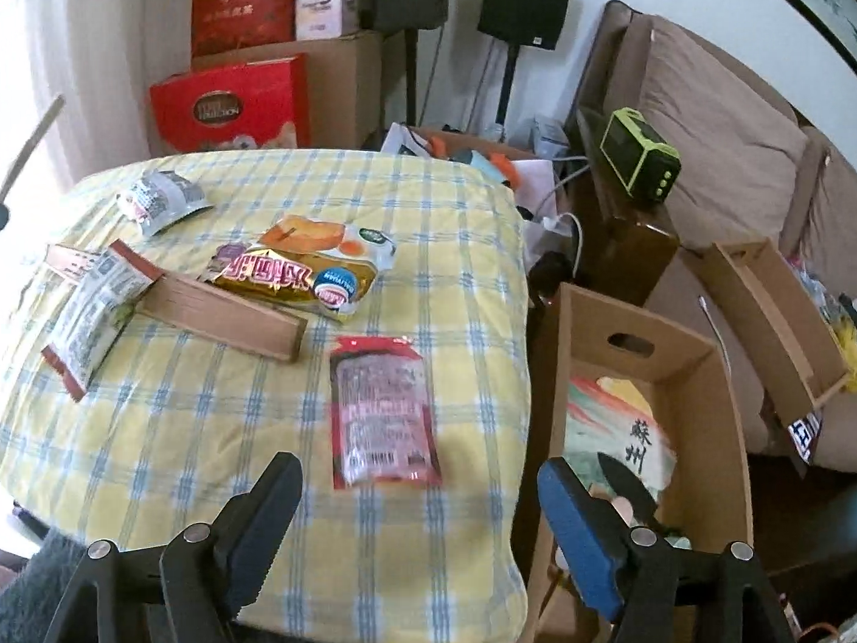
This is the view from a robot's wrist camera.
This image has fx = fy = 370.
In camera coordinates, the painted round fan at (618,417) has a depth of 0.41 m.
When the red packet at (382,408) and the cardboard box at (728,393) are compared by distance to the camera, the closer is the red packet.
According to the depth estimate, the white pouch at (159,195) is 0.23 m from the camera.
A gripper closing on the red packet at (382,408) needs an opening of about 0.05 m.
